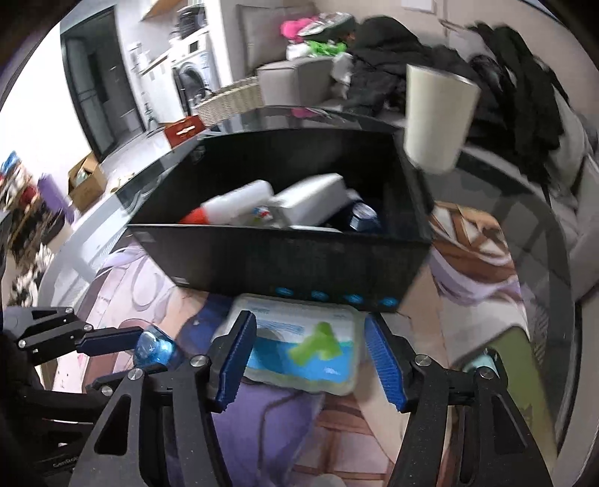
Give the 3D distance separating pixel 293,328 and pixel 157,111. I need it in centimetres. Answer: About 303.5 centimetres.
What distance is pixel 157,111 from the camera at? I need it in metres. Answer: About 1.819 metres.
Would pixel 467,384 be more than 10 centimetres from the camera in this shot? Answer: No.
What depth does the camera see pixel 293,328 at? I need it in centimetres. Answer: About 12.5 centimetres.
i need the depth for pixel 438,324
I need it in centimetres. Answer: About 13.5 centimetres.
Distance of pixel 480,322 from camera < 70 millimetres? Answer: No.
